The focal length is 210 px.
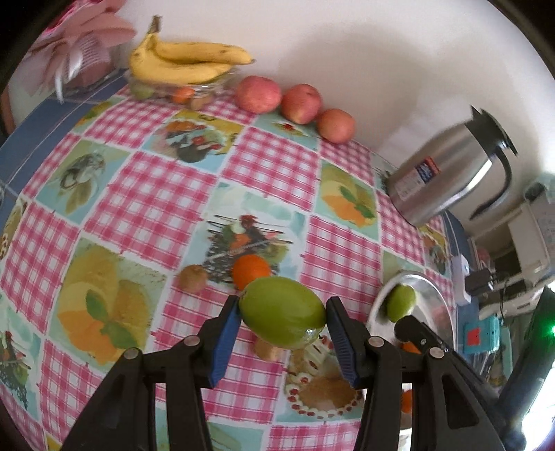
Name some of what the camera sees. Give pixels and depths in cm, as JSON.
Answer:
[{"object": "checked tablecloth", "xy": [145, 194], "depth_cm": 19.7}, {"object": "kiwi", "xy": [193, 277], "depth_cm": 16.6}]

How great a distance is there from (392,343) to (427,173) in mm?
276

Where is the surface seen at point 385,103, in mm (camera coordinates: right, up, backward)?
(210, 281, -322)

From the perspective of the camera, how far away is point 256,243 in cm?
22.5

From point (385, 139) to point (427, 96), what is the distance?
5.83 inches

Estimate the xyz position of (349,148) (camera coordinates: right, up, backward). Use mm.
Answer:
(138, 193, -385)

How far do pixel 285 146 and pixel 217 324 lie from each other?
0.287 m

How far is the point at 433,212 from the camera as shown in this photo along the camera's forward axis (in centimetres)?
32.5

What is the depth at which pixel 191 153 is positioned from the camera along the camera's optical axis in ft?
0.782

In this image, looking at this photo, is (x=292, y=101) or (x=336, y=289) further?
(x=292, y=101)

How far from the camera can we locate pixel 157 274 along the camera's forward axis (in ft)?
0.570

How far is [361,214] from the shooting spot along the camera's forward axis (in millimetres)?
304

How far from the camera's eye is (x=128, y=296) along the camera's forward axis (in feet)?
0.505

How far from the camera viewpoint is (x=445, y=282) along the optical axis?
0.342 m

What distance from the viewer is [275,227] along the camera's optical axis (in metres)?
0.243

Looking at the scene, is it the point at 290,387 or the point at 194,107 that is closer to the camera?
the point at 290,387

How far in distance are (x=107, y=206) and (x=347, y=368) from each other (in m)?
0.256

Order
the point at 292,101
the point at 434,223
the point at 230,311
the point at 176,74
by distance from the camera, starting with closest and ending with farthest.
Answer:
1. the point at 230,311
2. the point at 176,74
3. the point at 292,101
4. the point at 434,223
